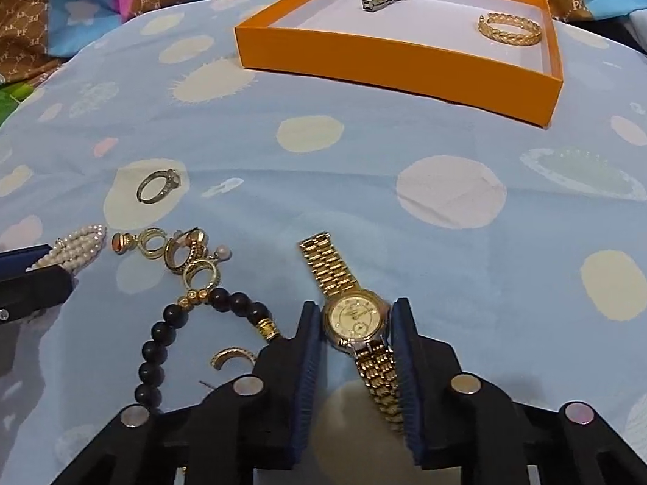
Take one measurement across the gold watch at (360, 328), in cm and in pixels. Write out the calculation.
Actual span ~ 2.1 cm
Edge pixels: (335, 346), (388, 310)
Span in the image = sqrt((388 - 335)**2 + (346 - 310)**2) = 64 px
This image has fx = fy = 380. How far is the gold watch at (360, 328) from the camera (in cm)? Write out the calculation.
Depth = focal length * actual span / span in the image = 380 * 2.1 / 64 = 12.5 cm
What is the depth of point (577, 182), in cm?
16.4
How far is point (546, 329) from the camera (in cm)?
11.9
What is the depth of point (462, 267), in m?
0.138
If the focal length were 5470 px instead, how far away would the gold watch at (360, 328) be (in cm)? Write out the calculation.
Depth = focal length * actual span / span in the image = 5470 * 2.1 / 64 = 179.5 cm
